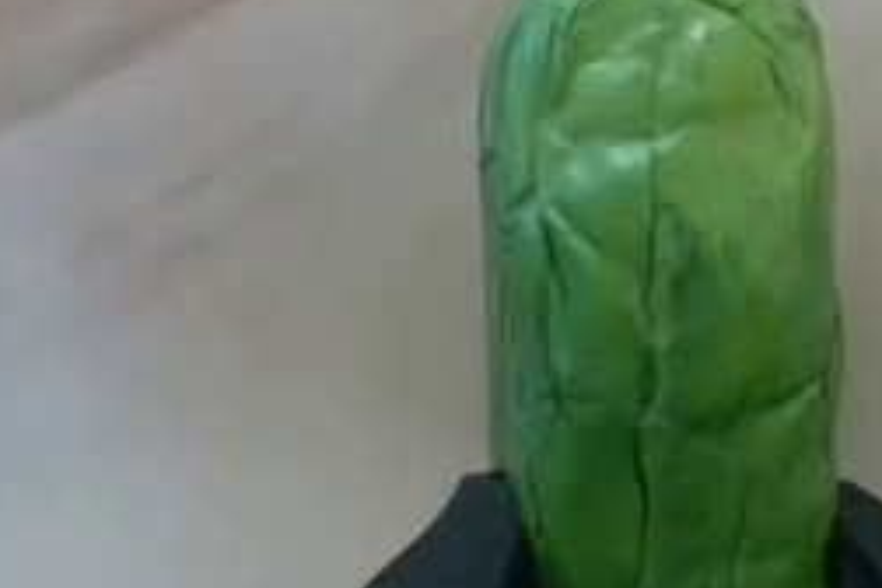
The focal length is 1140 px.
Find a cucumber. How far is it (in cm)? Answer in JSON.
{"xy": [659, 113], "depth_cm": 8.4}
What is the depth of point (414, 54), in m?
0.113
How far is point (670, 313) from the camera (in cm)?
8.4
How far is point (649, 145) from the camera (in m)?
0.084
